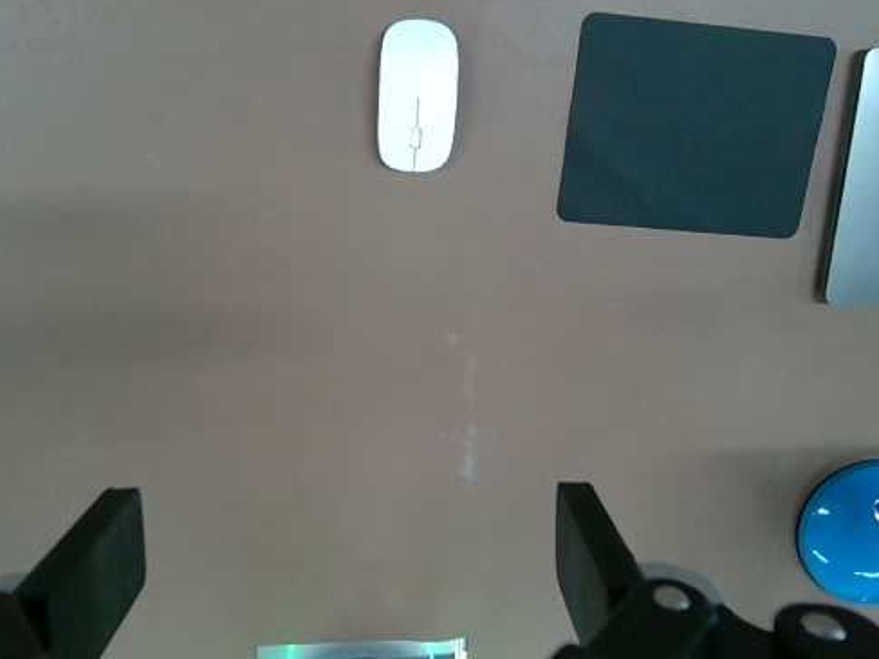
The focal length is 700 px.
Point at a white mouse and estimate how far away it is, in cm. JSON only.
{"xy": [417, 55], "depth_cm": 51.8}
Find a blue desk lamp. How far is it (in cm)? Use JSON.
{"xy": [874, 533], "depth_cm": 62.8}
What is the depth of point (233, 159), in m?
0.535
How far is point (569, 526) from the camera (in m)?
0.137
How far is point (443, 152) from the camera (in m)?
0.537
